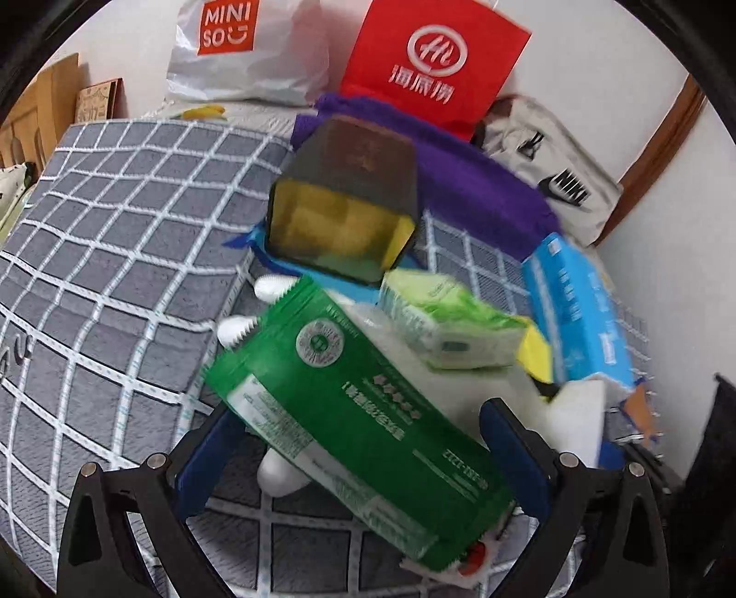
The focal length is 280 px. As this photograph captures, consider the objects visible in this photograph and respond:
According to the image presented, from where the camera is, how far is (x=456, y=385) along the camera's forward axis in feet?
0.364

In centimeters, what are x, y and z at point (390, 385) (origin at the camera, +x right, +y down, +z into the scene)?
(0.9, 2.3, 9.6)

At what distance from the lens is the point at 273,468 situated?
0.313 ft

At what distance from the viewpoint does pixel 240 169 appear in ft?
0.635

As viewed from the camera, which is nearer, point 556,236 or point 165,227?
point 165,227

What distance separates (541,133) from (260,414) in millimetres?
539

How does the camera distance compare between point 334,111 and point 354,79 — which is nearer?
point 334,111

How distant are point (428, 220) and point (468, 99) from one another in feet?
0.897

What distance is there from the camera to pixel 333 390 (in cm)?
9.4

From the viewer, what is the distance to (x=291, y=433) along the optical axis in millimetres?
88

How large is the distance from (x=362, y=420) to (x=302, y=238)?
10.8 centimetres

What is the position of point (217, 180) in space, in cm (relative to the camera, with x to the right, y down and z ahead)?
(-11.6, -11.1, 18.3)

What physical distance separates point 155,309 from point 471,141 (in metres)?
0.529

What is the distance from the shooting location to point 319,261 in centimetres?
16.9

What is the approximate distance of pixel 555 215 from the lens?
0.333 metres

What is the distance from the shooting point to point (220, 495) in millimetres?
90

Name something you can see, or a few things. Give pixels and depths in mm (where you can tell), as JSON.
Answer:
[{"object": "dark square tin", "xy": [345, 212], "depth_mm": 136}, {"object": "grey checked bed cover", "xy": [115, 258]}, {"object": "pale green soft tissue pack", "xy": [451, 327], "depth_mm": 109}, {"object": "green flat plastic packet", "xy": [354, 419], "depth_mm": 92}]

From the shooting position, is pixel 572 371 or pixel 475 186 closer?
pixel 572 371
